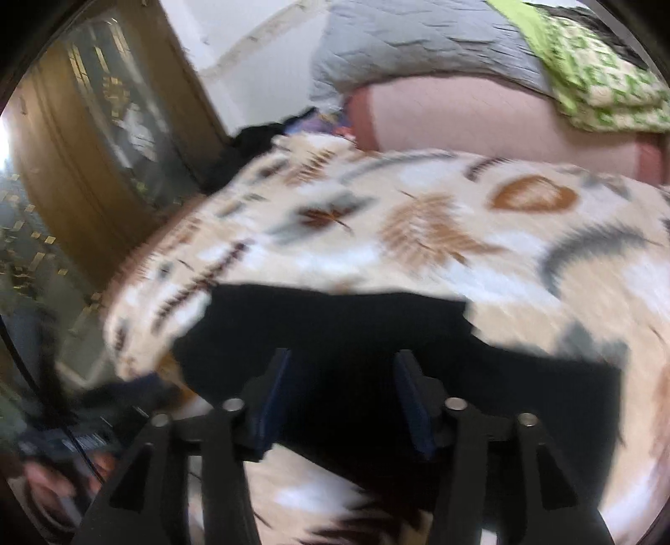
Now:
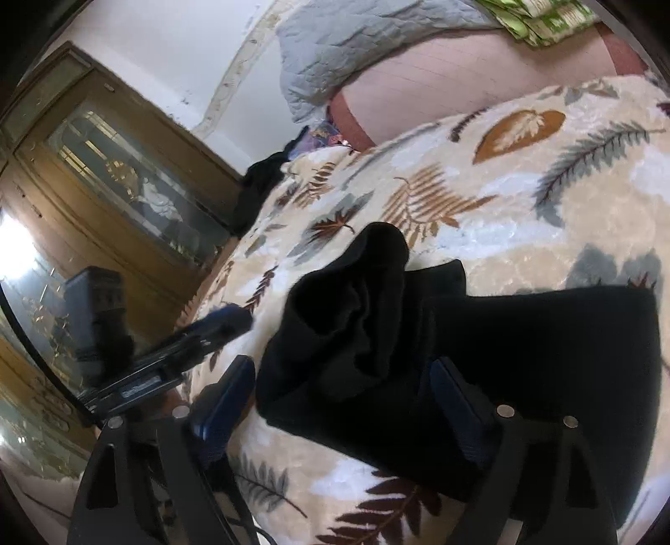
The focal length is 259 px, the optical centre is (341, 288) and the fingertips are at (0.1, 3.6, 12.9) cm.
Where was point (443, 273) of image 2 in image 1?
[452, 308]
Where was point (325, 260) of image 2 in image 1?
[314, 253]
